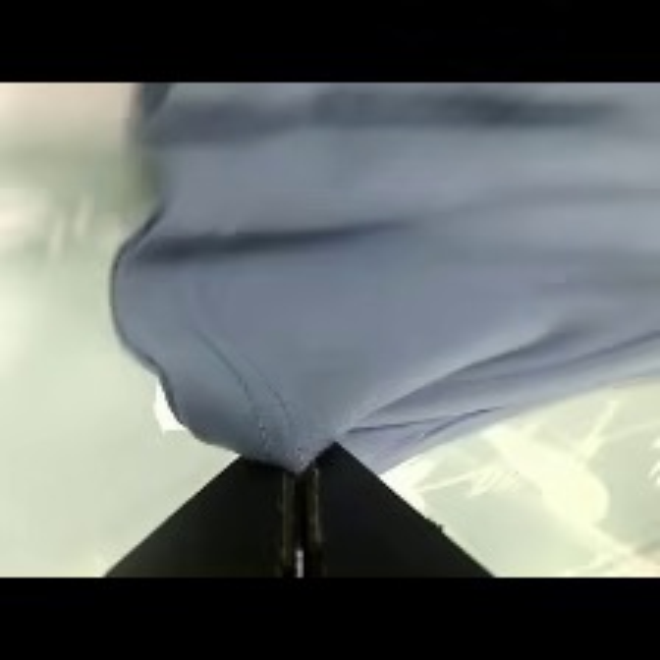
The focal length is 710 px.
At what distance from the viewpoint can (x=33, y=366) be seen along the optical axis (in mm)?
176

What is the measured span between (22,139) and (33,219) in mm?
18

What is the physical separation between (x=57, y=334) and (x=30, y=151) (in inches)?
1.82

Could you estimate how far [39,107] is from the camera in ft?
0.475

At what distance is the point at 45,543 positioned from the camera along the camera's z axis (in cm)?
20.5

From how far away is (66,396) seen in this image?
0.185 metres

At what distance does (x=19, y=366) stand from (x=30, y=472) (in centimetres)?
3.4

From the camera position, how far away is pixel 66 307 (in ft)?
0.564

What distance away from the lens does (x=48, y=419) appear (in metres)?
0.186

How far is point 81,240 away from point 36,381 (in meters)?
0.040

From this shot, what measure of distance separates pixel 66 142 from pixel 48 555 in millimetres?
123

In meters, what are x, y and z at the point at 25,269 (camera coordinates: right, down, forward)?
(-0.065, -0.016, 0.162)

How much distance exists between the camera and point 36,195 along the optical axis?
0.154 meters

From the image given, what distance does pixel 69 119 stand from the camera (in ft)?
0.485

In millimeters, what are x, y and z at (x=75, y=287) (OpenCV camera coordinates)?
(-56, -13, 170)

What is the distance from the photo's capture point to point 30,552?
0.670 ft

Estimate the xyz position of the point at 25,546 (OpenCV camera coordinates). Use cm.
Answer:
(-8.1, 5.9, 20.2)
